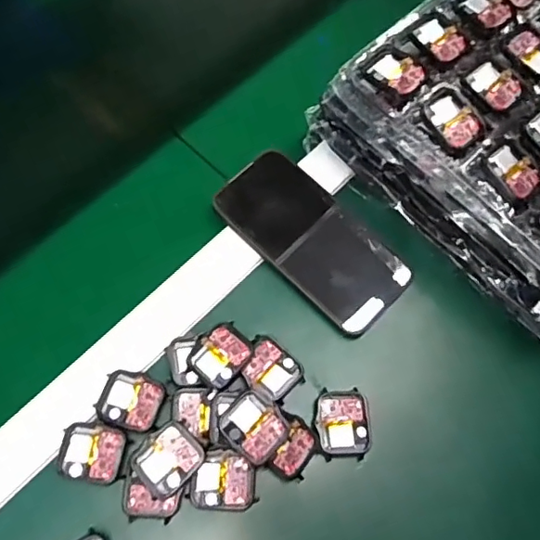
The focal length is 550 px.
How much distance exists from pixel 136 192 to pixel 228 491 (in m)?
0.250

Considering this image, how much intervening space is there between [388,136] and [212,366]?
20.9 centimetres

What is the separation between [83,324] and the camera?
476mm

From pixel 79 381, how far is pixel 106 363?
23 millimetres

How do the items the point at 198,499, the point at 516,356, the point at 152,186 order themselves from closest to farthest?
the point at 198,499
the point at 516,356
the point at 152,186

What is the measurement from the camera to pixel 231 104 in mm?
492

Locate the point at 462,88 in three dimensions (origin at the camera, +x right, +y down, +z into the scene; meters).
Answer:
(0.140, -0.132, 0.399)

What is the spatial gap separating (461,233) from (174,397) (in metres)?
0.237

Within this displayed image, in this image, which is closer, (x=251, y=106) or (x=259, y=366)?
(x=259, y=366)

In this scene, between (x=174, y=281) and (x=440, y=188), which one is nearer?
(x=440, y=188)

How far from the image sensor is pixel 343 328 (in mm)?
422

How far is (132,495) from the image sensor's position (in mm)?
366

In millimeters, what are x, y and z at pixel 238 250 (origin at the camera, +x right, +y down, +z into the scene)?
(-25, -15, 439)

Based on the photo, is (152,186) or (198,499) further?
(152,186)

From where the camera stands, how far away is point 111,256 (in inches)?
18.38

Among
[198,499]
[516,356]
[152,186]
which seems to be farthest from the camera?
[152,186]

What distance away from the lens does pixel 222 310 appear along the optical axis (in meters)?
0.422

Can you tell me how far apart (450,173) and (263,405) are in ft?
0.682

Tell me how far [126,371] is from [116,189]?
157 mm

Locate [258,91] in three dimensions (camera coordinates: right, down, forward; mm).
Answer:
(-10, -161, 495)

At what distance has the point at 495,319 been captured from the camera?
0.432 meters

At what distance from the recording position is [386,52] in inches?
16.25

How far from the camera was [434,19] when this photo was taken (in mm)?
423
